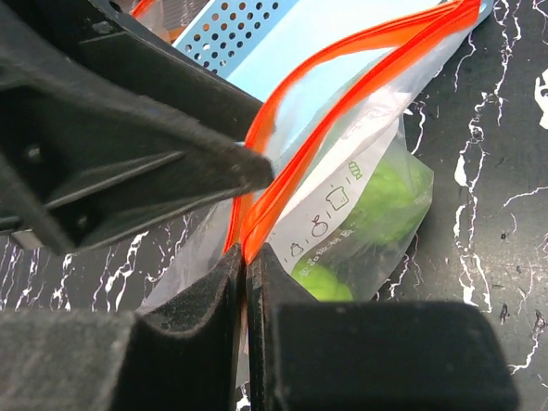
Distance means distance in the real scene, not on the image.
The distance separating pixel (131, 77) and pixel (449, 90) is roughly 282 mm.
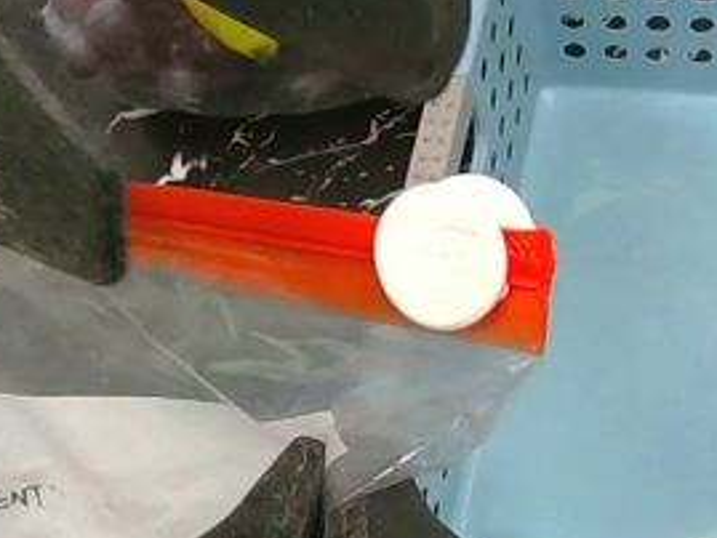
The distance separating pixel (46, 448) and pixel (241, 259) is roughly 62 mm.
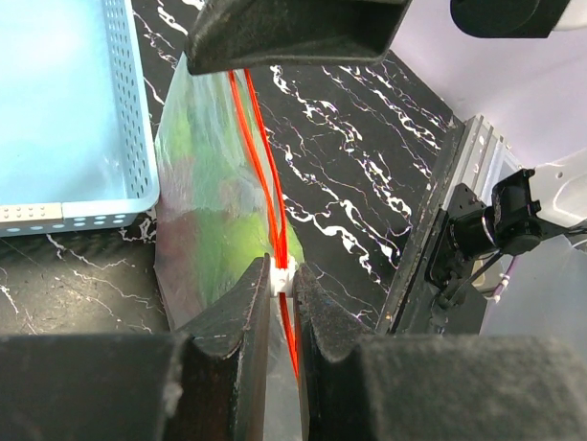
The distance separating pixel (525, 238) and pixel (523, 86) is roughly 343 mm.
